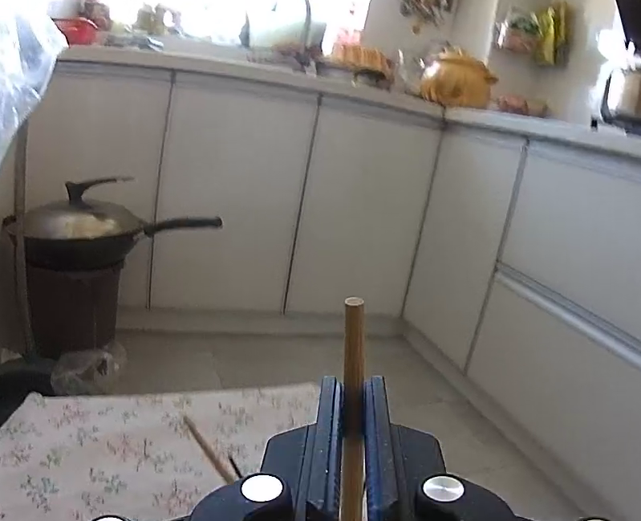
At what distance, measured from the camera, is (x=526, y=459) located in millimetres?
1055

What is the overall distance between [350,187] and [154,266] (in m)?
0.598

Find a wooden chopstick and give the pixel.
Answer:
(353, 470)

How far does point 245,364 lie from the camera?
4.368 ft

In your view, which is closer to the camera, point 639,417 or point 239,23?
point 639,417

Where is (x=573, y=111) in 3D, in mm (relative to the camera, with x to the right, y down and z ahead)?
(910, -551, 1574)

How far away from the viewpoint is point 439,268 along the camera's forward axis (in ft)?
4.697

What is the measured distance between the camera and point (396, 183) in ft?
4.761

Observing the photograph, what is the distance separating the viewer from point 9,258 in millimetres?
1082

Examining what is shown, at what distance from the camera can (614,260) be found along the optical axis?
84.1 cm

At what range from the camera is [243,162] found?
4.243ft

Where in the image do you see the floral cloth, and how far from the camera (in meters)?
(100,461), 0.504 meters

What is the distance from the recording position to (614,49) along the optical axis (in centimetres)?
137.4

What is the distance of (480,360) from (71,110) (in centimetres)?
123.4

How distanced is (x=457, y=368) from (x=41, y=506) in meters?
1.161

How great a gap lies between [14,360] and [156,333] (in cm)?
49.6

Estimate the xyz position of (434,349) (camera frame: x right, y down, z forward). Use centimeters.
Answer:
(34.6, 27.2, 146.7)

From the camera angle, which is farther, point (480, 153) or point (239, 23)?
point (239, 23)

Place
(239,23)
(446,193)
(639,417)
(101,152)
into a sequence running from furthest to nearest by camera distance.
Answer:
(239,23) → (446,193) → (101,152) → (639,417)
